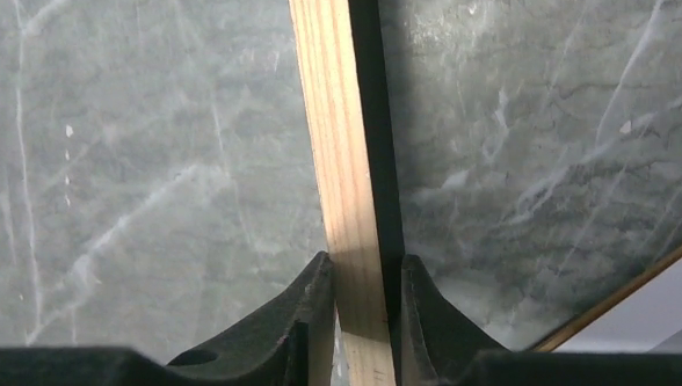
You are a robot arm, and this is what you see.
Prompt: Along the viewing direction, how far away is the surface at x=519, y=126?
Response: 12.9 centimetres

Prompt: How far does the surface at x=9, y=301 lie from the point of view of this shot?
Response: 24.5 centimetres

Prompt: Find the distance between the surface at x=4, y=218 and the camera.
Response: 22.6 centimetres

Prompt: I want to know how far the surface at x=532, y=13 is from the camera.
Response: 11.9 centimetres

